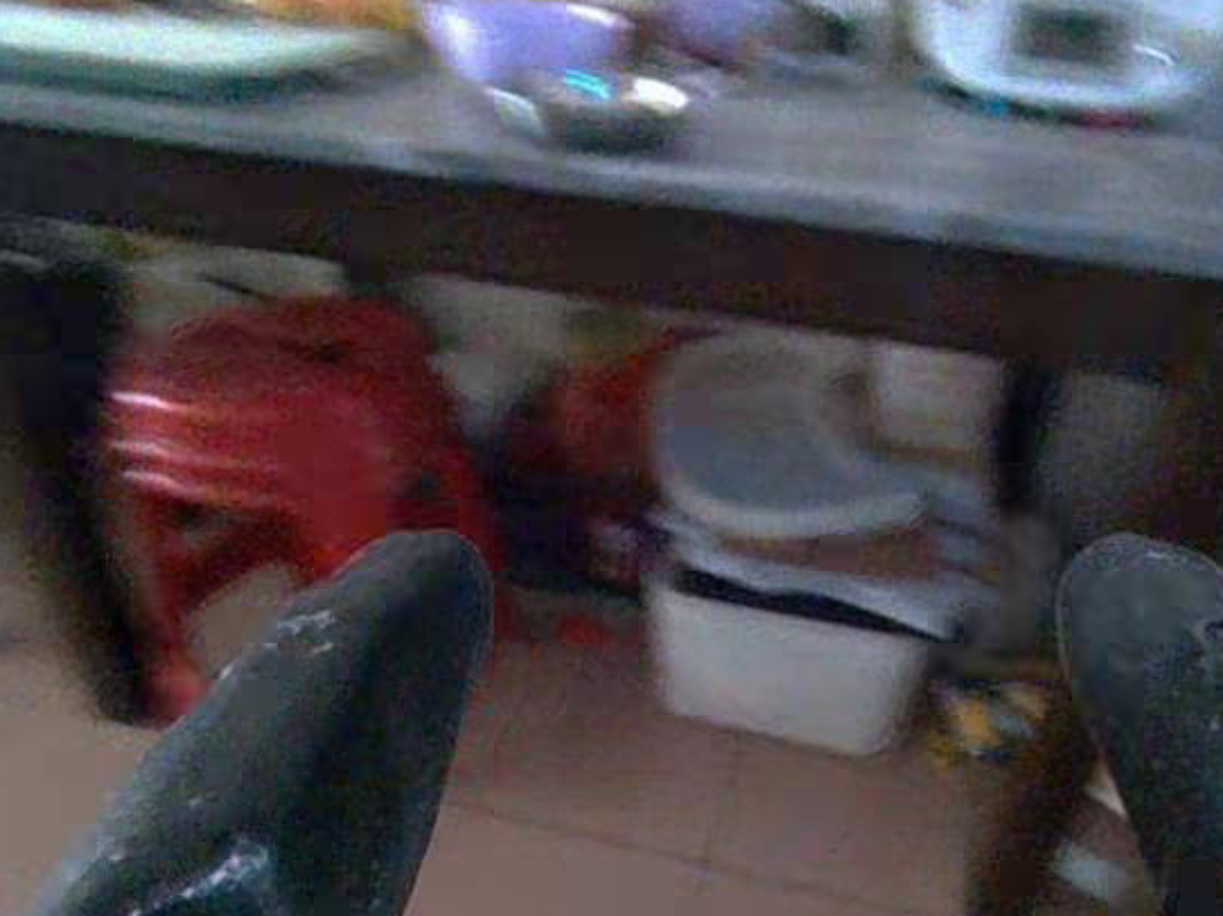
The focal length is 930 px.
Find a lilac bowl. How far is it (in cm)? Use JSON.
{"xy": [493, 43], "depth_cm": 66.0}
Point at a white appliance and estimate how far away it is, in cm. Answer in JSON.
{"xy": [1054, 50], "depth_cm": 83.9}
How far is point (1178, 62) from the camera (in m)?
0.822
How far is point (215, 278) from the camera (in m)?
1.052
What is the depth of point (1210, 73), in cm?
81.8
